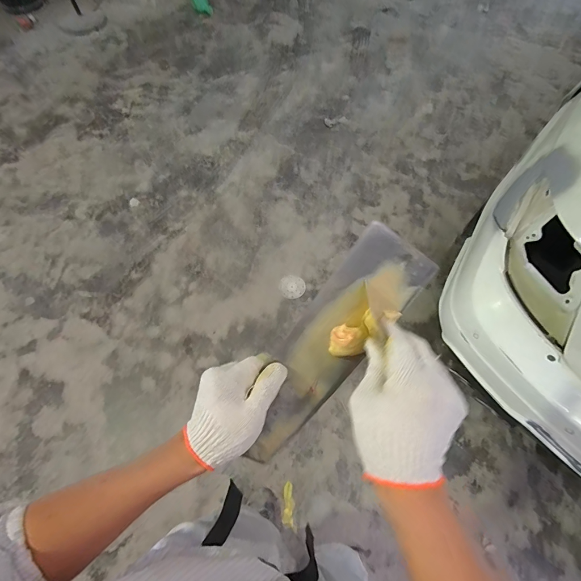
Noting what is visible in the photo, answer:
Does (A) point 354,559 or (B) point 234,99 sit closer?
(A) point 354,559

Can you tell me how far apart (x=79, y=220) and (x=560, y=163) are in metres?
2.339

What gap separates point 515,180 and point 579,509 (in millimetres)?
1298

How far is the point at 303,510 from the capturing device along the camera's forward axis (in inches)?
50.12

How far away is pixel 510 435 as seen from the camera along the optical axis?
1384mm

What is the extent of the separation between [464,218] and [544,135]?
72.6cm

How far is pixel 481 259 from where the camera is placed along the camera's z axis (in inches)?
41.57

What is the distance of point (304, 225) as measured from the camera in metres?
1.968

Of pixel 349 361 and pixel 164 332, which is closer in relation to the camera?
pixel 349 361

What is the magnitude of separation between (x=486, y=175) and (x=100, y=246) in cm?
244.5

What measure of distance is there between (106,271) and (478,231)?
1.813 m

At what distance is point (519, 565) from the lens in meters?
1.181

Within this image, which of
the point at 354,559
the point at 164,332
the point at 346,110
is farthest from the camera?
the point at 346,110

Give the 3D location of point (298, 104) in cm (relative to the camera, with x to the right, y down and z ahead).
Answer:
(5.9, -143.0, 248.8)

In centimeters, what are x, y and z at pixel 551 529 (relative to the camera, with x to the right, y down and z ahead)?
(100.0, 91.5, 124.5)

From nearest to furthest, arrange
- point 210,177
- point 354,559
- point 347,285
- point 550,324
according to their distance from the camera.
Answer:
point 347,285, point 354,559, point 550,324, point 210,177

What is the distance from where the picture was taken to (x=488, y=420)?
140.7cm

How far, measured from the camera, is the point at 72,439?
1.360 m

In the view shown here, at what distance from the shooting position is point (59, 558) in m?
0.306

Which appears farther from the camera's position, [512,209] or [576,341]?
[512,209]

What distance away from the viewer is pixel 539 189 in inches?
37.77

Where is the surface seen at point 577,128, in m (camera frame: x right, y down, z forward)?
(0.883, -0.499, 0.998)

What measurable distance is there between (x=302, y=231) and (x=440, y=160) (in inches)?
44.45
